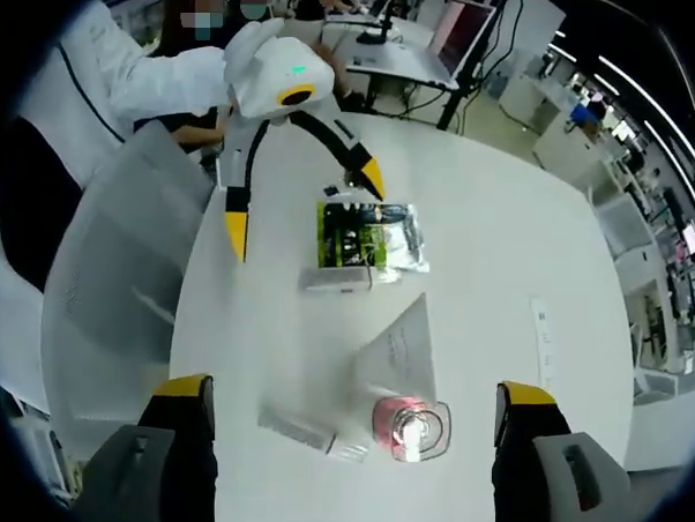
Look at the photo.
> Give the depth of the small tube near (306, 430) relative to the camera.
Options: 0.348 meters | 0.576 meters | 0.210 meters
0.210 meters
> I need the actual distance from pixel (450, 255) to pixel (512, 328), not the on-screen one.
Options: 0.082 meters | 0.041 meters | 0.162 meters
0.162 meters
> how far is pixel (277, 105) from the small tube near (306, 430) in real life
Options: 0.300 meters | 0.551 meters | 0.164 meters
0.300 meters
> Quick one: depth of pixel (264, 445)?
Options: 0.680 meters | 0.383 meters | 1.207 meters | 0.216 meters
0.216 meters
